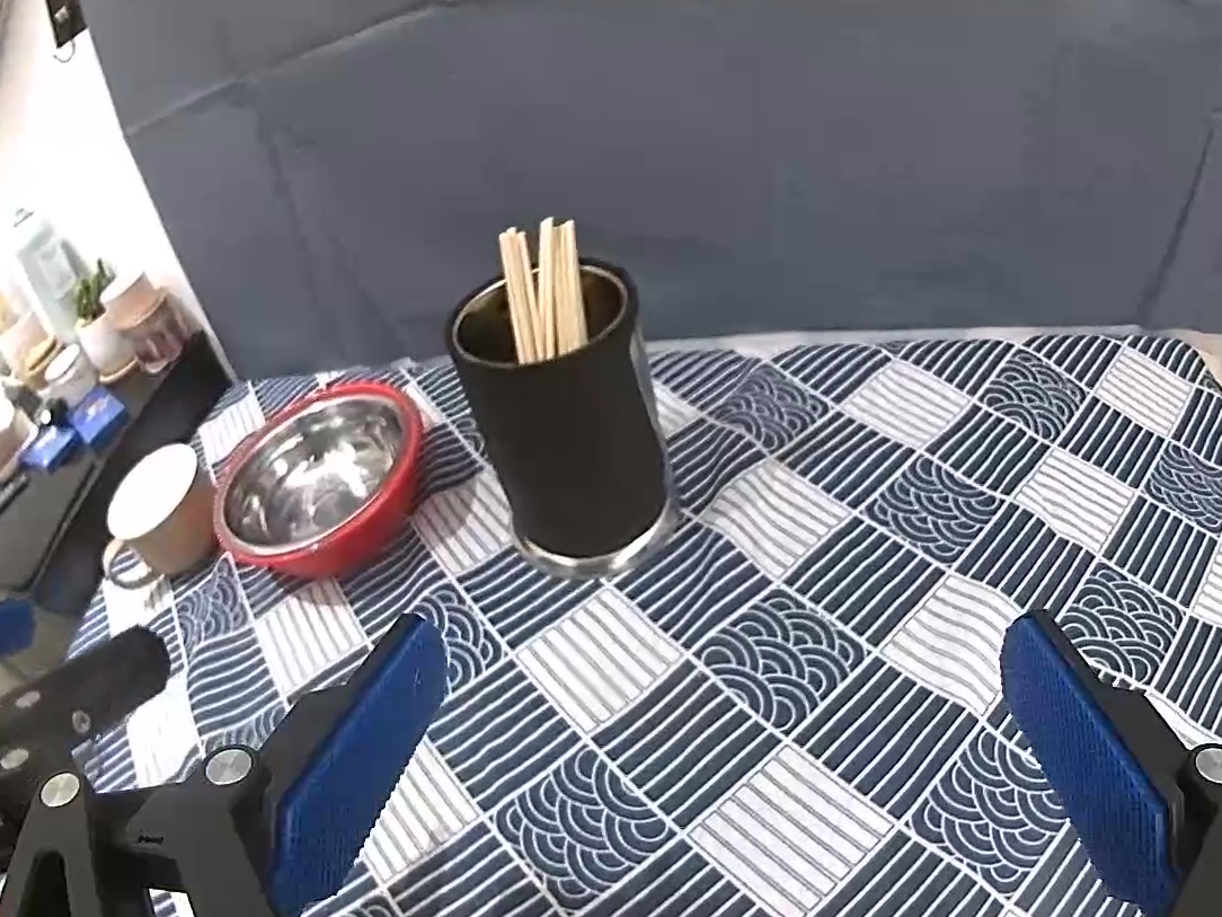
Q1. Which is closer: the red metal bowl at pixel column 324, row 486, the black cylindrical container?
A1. black cylindrical container

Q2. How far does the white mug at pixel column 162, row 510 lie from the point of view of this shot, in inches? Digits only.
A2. 15.9

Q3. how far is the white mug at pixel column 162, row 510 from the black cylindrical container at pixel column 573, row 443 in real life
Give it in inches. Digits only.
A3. 13.9

